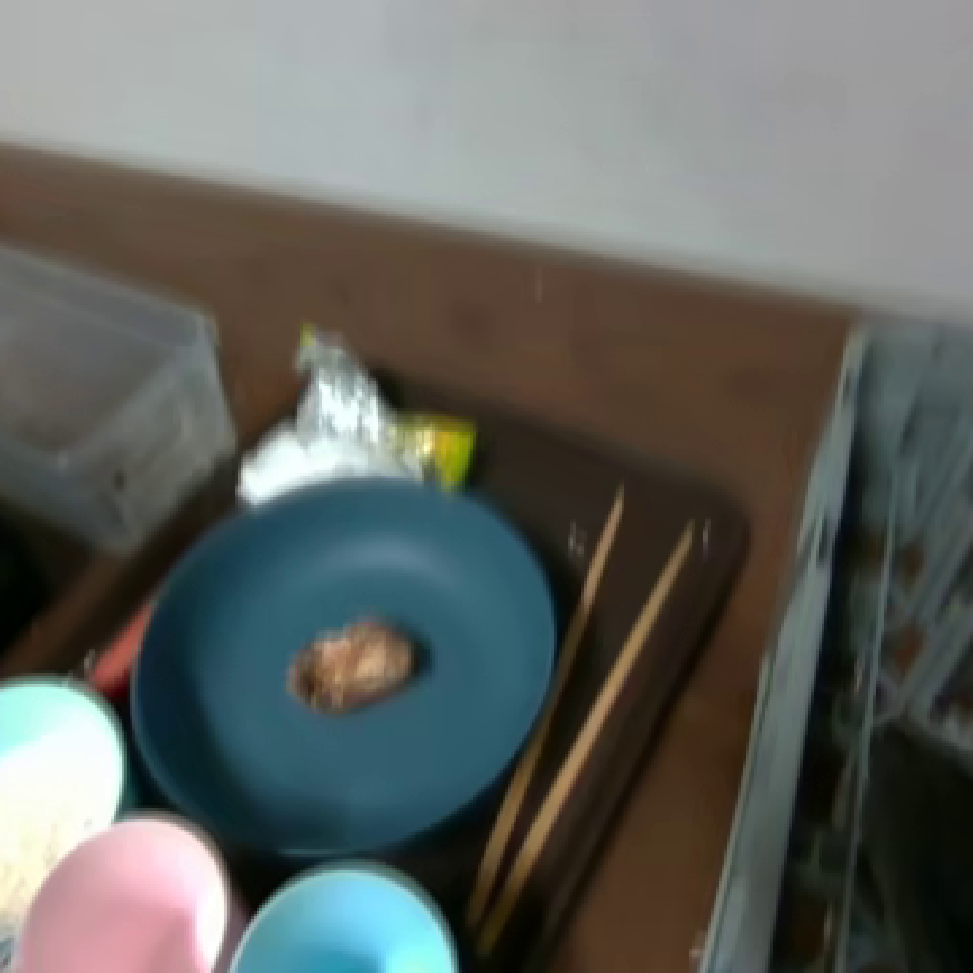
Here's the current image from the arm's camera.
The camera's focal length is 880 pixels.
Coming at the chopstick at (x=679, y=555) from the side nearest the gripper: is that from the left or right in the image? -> Left
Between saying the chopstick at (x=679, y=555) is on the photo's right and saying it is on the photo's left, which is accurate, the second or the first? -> The first
